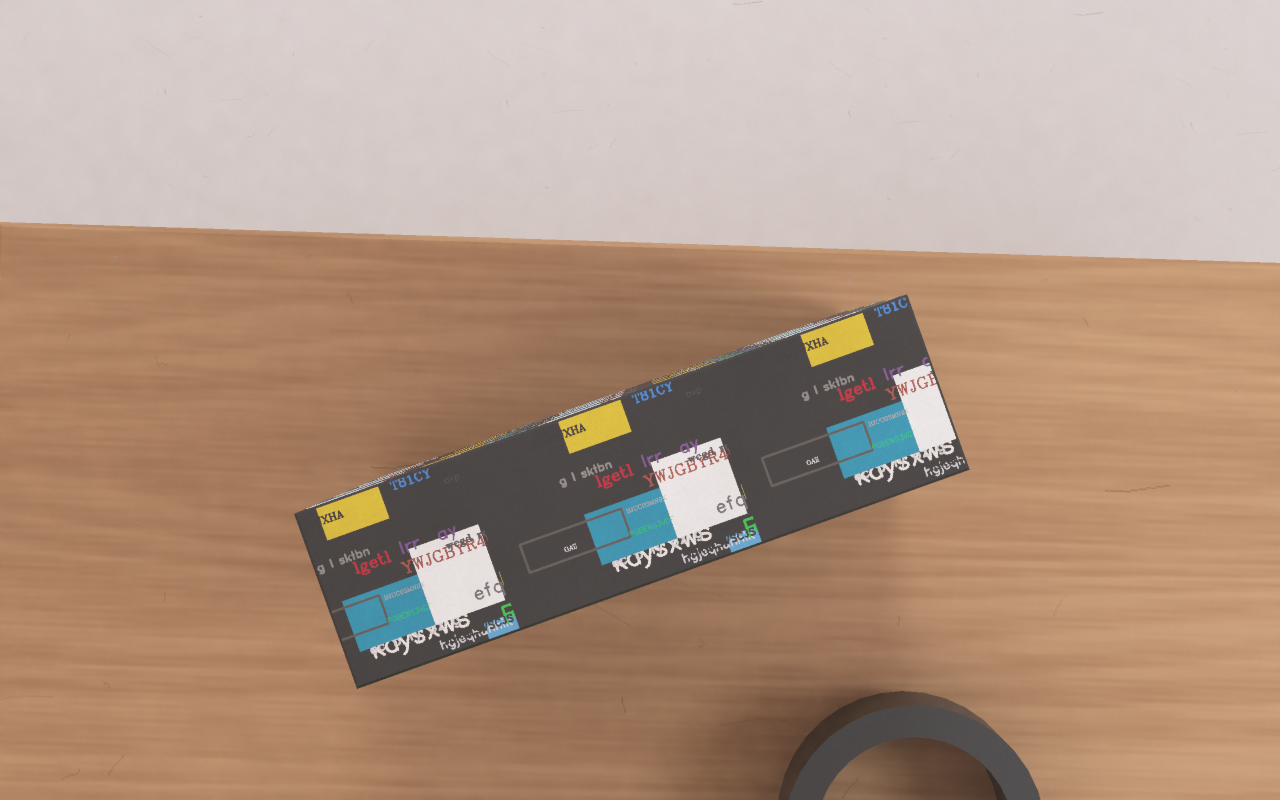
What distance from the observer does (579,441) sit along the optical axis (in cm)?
85.7

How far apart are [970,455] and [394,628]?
13.53 inches

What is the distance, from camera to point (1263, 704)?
44.49 inches

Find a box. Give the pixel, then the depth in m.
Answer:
(631, 489), 0.857 m

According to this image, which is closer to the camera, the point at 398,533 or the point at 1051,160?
the point at 398,533

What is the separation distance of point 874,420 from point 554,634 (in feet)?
1.000

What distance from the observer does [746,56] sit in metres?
1.844

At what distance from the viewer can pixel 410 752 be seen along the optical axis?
1.130 metres

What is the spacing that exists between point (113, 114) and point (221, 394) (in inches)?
29.92

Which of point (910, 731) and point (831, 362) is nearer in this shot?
point (831, 362)

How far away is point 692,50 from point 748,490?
101.9 centimetres

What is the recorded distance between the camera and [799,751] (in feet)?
3.676

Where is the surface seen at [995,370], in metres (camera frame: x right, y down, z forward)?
(0.142, -0.012, 1.128)

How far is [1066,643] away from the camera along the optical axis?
1130 mm

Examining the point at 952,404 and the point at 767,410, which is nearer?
the point at 767,410

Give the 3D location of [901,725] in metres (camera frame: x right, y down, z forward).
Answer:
(0.100, 0.124, 1.082)

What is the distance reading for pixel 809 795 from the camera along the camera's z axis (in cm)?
108.2

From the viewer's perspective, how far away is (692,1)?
1844 millimetres
